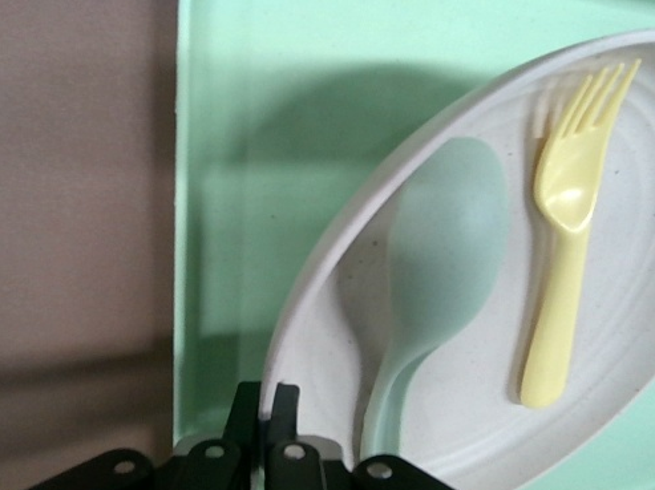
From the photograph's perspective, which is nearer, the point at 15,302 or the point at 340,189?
the point at 15,302

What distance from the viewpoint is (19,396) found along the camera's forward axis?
0.508 feet

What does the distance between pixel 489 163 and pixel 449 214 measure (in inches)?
0.89

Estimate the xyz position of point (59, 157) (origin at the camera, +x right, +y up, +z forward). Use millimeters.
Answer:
(-77, 25, 143)

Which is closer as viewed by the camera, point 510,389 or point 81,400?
point 81,400

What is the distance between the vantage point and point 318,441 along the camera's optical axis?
0.132 m

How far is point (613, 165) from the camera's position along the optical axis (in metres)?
0.184

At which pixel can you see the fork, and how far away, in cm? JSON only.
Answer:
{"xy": [561, 275], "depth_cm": 19.7}

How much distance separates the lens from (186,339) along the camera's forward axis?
0.544ft

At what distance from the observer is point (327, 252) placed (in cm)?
12.9

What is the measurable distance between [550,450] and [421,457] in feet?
0.203

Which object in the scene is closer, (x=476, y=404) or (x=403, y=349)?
(x=403, y=349)

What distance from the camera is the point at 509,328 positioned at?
0.205m

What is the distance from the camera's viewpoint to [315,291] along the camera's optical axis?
0.134 meters

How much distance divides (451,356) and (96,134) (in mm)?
145

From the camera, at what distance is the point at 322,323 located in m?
0.163

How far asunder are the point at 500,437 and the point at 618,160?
0.122m

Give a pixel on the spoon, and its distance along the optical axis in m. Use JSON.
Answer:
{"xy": [443, 259], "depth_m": 0.162}

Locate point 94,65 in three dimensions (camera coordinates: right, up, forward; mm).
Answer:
(-66, 51, 141)
